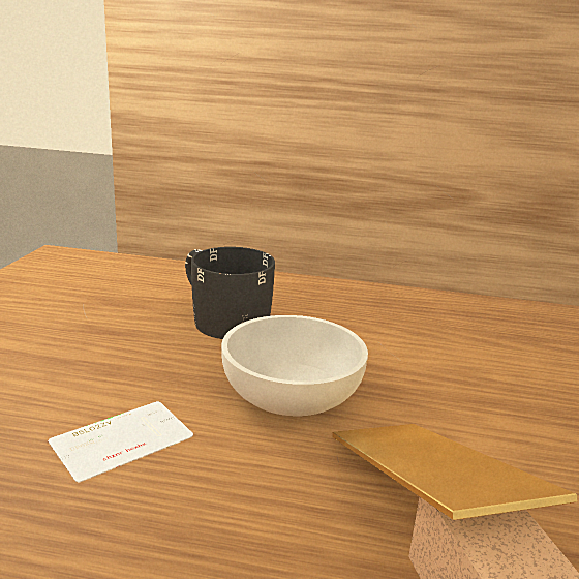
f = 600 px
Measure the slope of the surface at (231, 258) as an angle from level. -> 89 deg
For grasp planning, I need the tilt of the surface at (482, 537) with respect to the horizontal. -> 0 deg
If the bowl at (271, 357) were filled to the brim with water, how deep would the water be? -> 0.037 m
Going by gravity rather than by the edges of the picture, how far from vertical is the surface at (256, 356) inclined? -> 38 deg
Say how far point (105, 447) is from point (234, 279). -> 0.193 m
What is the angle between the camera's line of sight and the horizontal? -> 22 deg
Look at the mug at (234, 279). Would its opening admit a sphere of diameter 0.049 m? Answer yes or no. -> yes
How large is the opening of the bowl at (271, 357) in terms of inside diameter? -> 0.107 m
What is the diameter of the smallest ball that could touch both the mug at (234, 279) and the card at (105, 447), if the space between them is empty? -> 0.118 m
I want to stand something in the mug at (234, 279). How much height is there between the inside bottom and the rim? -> 0.061 m
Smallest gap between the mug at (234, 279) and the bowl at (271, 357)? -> 0.041 m
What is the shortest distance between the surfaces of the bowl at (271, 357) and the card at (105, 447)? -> 0.045 m
